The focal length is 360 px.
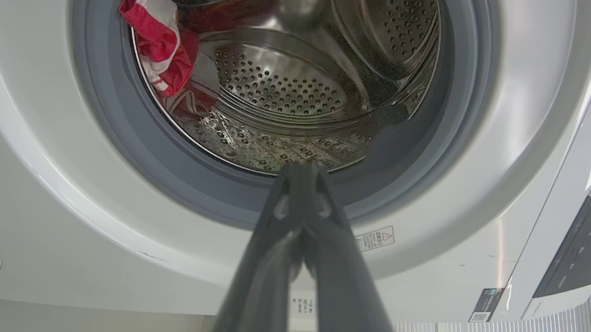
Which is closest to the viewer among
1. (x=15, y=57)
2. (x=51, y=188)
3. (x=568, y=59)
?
(x=568, y=59)

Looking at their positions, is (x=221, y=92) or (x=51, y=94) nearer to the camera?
(x=51, y=94)

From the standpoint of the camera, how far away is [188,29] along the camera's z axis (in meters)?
0.66

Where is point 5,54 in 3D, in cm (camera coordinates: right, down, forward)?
(-24.9, -9.6, 31.1)

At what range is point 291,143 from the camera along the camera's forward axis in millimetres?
736

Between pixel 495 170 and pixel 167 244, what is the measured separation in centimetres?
35.8

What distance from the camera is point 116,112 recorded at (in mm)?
338

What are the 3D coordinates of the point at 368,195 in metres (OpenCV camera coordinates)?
(0.074, 0.030, 0.370)

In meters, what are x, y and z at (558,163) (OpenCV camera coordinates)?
(0.234, -0.002, 0.313)

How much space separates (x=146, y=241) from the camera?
1.381ft

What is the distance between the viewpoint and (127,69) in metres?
0.37

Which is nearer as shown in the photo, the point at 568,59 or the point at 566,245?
the point at 568,59

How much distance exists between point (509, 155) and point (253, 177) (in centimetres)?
27.7

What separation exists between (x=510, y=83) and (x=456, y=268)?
0.21 m

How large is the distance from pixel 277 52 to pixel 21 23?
44.8cm

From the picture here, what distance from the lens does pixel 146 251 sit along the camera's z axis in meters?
0.42

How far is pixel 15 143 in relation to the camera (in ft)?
1.13

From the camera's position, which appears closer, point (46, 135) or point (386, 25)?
point (46, 135)

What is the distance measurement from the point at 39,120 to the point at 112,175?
0.08 metres

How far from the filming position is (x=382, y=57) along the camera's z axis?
0.67 meters

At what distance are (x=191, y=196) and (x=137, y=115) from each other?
9.7 cm

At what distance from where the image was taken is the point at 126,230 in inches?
16.28

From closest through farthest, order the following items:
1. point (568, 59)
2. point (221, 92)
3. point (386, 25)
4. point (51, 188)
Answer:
point (568, 59) < point (51, 188) < point (386, 25) < point (221, 92)
